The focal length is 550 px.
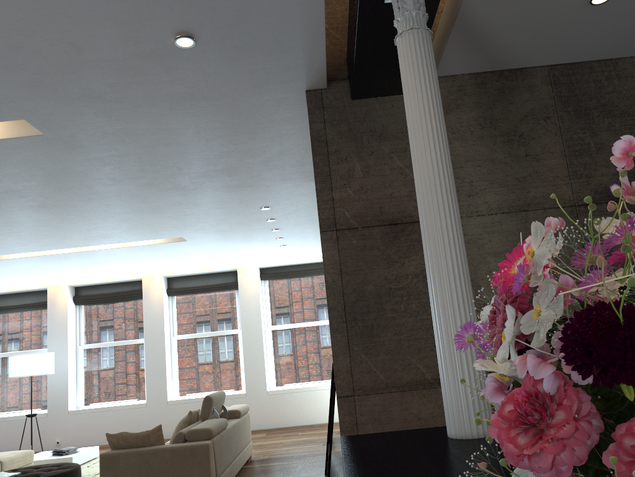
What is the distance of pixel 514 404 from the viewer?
0.50m

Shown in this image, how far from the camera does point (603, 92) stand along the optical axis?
11.8 ft

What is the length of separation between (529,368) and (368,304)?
2.88m

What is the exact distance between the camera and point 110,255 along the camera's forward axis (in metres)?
8.24

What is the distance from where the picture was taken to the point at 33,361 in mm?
9157

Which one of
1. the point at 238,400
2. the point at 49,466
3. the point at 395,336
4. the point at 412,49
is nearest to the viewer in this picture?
the point at 412,49

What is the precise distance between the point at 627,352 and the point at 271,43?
294 cm

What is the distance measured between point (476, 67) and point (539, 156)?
0.70 metres

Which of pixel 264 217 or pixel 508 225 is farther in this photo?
pixel 264 217

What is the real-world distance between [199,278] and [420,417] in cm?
817

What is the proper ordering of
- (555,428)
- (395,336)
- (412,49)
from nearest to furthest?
(555,428)
(412,49)
(395,336)

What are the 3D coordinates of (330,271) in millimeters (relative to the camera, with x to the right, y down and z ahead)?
(83, 202, 3409)

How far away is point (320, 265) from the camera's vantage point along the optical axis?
1083 centimetres

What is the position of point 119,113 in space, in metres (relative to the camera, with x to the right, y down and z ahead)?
(-1.34, -0.84, 3.73)

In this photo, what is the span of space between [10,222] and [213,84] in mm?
3807

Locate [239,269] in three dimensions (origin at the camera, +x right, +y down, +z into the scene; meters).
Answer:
(-1.50, 0.59, 10.57)

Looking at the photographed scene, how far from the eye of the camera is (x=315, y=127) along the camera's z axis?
360cm

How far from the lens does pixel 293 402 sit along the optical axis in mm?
10056

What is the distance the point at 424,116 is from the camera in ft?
7.44

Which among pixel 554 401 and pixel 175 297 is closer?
pixel 554 401

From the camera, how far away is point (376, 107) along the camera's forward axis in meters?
3.61

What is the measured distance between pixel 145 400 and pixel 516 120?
911 cm

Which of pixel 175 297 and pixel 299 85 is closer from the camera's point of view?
pixel 299 85
